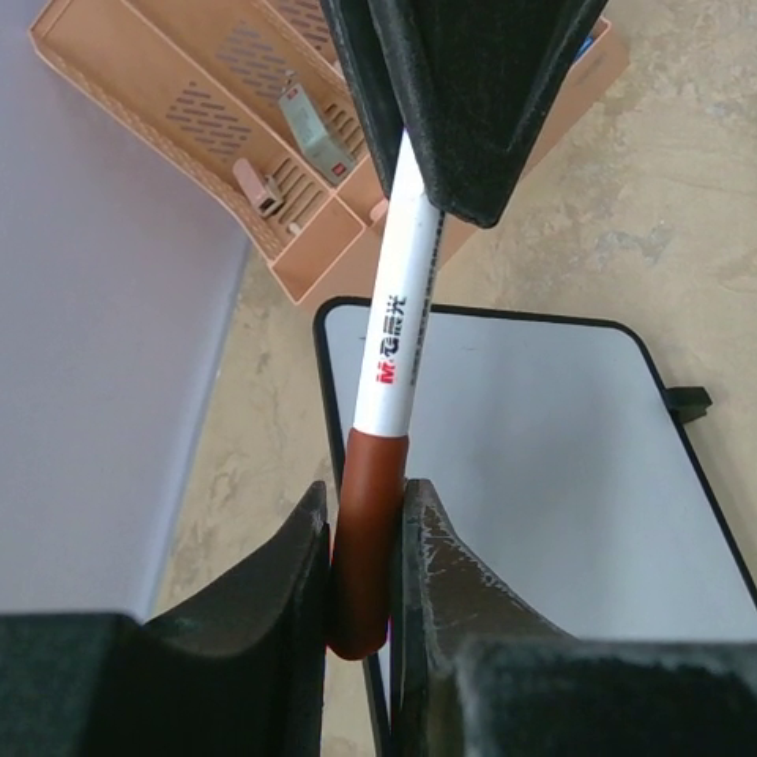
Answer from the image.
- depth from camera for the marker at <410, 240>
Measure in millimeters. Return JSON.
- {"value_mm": 113}
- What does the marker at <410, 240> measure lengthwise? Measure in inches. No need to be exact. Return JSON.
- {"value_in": 3}
